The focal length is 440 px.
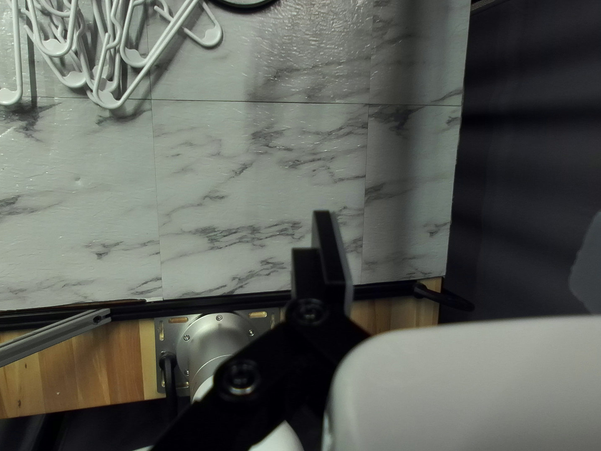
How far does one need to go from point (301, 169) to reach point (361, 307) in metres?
0.249

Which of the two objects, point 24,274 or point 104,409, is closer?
point 24,274

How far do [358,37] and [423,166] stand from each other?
8.66 inches

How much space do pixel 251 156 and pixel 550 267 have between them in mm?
496

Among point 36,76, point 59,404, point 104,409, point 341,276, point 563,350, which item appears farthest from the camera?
point 104,409

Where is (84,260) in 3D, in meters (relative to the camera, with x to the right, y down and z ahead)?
(-0.295, 0.048, 0.589)

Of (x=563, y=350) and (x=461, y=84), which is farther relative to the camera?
(x=461, y=84)

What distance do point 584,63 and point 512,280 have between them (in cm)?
35.7

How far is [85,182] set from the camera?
22.38 inches

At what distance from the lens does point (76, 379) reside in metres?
0.623

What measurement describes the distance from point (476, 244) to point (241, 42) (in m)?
0.579

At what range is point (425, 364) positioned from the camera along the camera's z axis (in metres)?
0.071

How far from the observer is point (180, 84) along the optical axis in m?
0.581

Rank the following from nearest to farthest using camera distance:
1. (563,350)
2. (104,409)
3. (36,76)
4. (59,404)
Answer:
(563,350) → (36,76) → (59,404) → (104,409)

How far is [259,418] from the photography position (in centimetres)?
9.1

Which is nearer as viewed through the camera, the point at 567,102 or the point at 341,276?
the point at 341,276

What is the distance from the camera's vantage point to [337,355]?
0.090 m

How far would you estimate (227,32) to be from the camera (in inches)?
23.06

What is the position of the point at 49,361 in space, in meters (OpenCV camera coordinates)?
(-0.357, 0.194, 0.606)

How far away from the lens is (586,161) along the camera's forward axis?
2.126 feet

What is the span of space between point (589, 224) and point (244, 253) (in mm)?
490

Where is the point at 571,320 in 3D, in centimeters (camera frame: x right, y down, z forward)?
(4.7, 1.7, 8.0)

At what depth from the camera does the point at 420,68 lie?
679 millimetres
